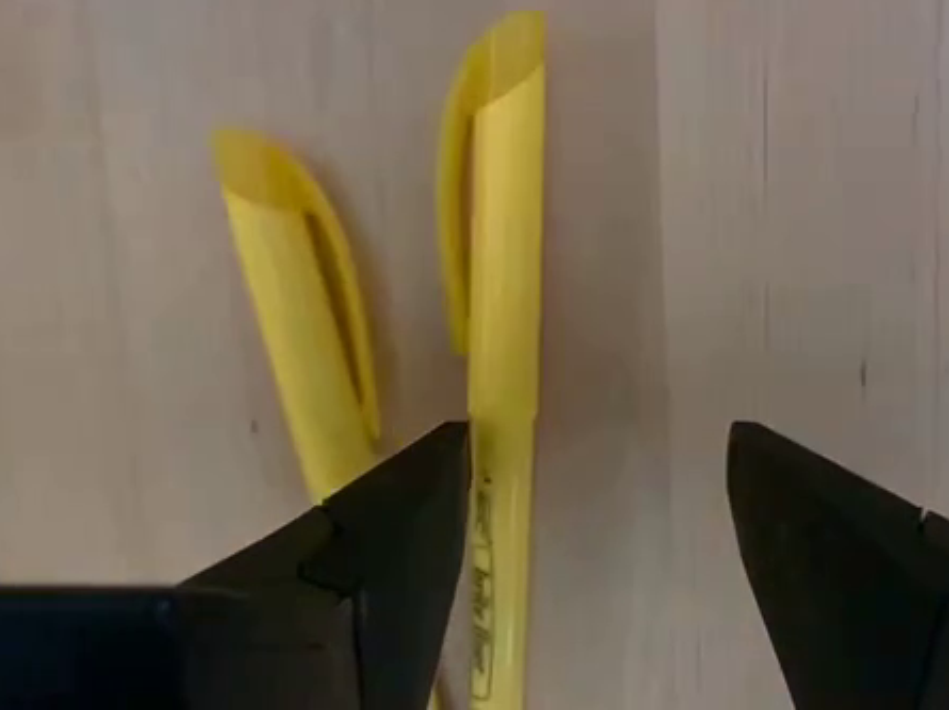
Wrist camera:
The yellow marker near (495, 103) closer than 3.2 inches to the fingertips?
yes
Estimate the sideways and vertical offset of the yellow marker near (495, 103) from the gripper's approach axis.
0.7 inches to the left, 2.1 inches up
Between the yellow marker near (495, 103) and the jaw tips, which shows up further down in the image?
the jaw tips
